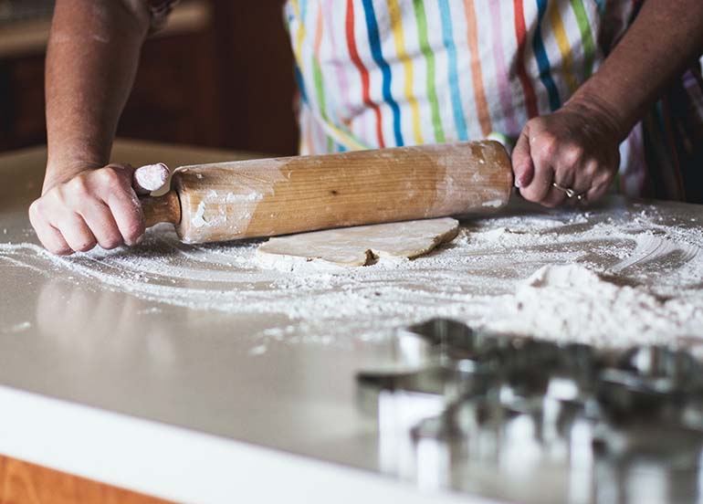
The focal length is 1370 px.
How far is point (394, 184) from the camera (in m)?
1.147
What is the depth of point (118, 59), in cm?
127.1
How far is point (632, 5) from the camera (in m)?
1.320
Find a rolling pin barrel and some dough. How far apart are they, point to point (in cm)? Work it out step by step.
Rolling pin barrel: at (334, 191), depth ≈ 113.1 cm
Dough: at (362, 243), depth ≈ 110.1 cm
Difference across the image ≈ 4.9 cm
Depth difference = 113.1 - 110.1 = 3.0 cm
Total distance = √(difference across the image² + depth difference²) = √(4.9² + 3.0²) = 5.7 cm
